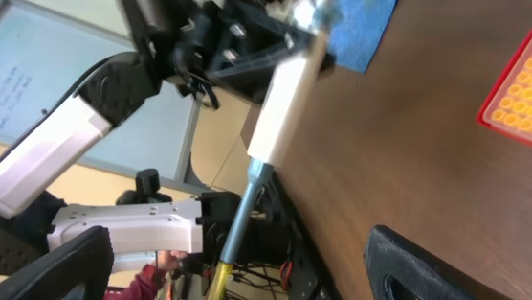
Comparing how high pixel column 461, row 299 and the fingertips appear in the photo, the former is lower.
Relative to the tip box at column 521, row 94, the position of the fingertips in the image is lower.
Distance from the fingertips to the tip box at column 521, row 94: 21.7 centimetres.
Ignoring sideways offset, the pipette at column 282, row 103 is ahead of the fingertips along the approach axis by 13.5 centimetres.
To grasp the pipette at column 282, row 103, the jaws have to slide right.
